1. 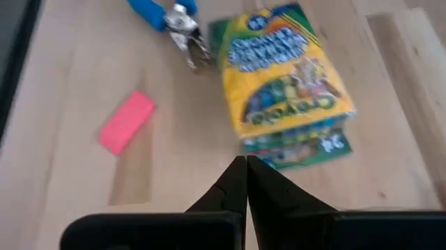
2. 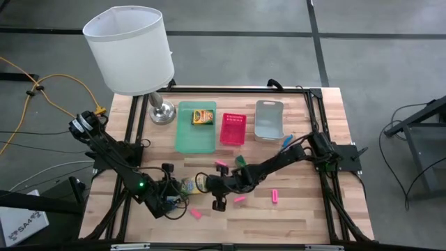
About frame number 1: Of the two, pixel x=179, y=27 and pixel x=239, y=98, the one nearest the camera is pixel x=239, y=98.
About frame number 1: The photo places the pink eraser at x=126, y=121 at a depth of one hundred seventy-four millimetres.
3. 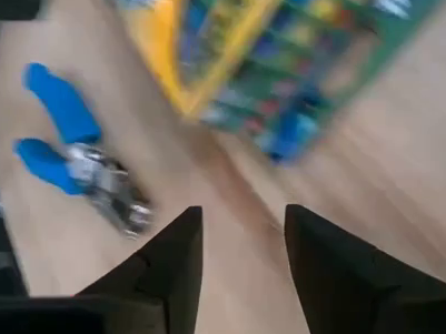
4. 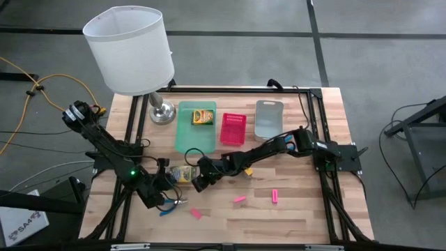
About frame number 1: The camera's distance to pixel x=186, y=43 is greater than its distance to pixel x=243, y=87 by forty-one millimetres.
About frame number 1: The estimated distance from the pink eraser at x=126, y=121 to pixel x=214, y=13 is one hundred twenty-six millimetres.
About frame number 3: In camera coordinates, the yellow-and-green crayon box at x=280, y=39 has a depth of ninety-seven millimetres.
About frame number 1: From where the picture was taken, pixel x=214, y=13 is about two hundred seven millimetres away.
